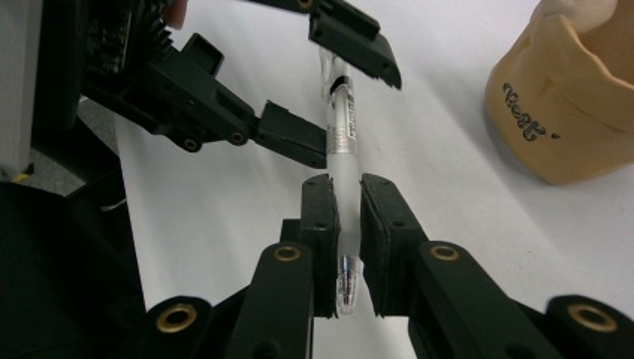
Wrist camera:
[request] distance from camera to the tan cup at (568, 112)? [m] A rough figure will do.
[reply] 0.13m
[request] What's the depth to the spot at pixel (592, 211)? [m] A rough figure will do.
[reply] 0.17m
[request] Checking: how far is the spot at pixel (519, 60) from my camera right now? [m] A rough figure will do.
[reply] 0.15m
[request] For this image, determine the depth of the spot at pixel (562, 114). [m] A rough figure will do.
[reply] 0.13m
[request] Can you tell how far the spot at pixel (501, 262) is from the camera? [m] A rough figure will do.
[reply] 0.16m
[request] please estimate depth for the spot at pixel (265, 213)
[m] A rough figure will do.
[reply] 0.20m
[request] Work out how far the spot at pixel (494, 142) is from the camera's viewpoint. [m] A rough figure will do.
[reply] 0.19m
[request] Camera-to-spot at pixel (229, 17) range? [m] A rough figure will do.
[reply] 0.27m
